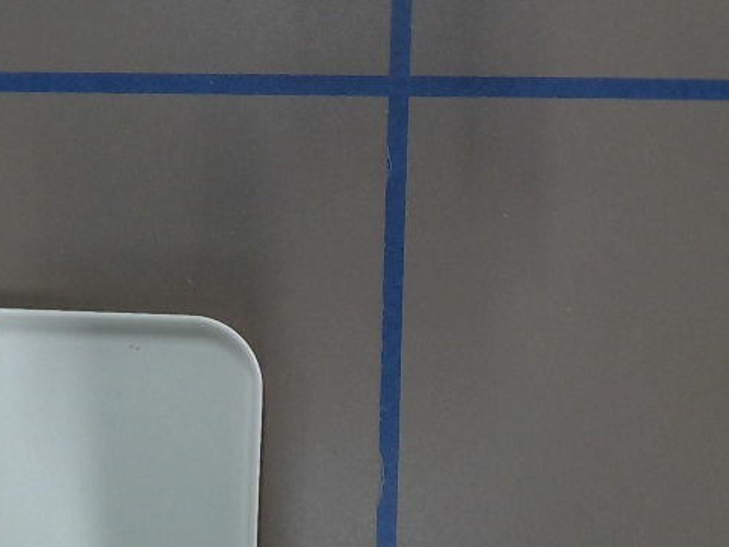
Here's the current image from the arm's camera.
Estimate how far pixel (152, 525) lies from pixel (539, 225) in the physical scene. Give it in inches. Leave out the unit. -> 9.6
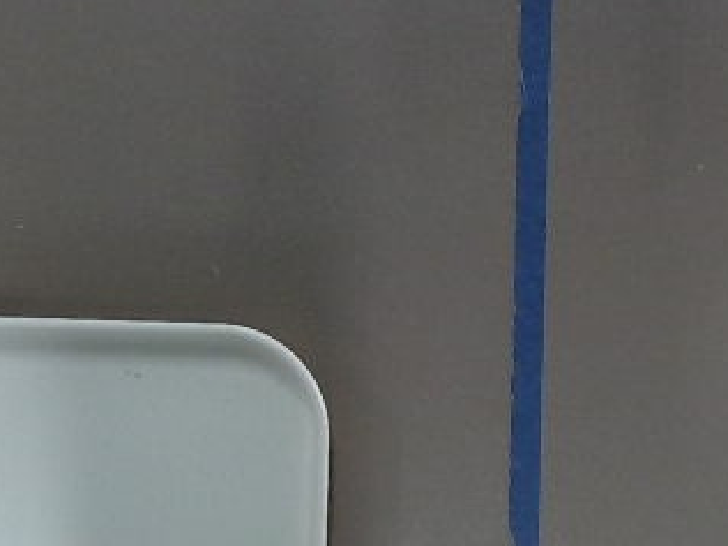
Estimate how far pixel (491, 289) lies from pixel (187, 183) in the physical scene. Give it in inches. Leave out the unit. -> 4.2
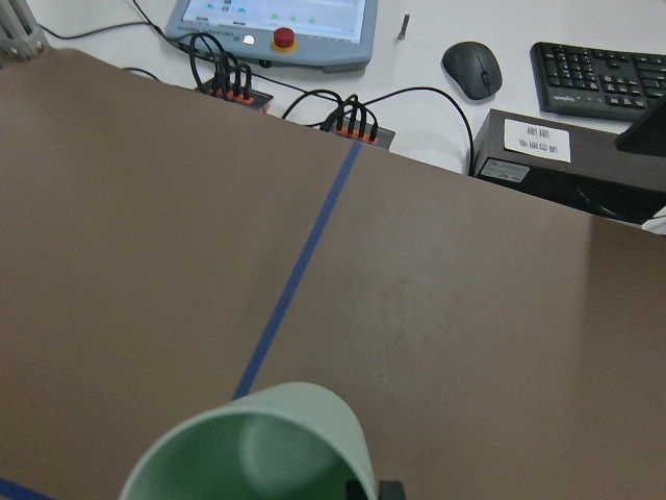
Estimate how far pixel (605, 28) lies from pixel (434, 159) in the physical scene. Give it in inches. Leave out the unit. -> 15.2
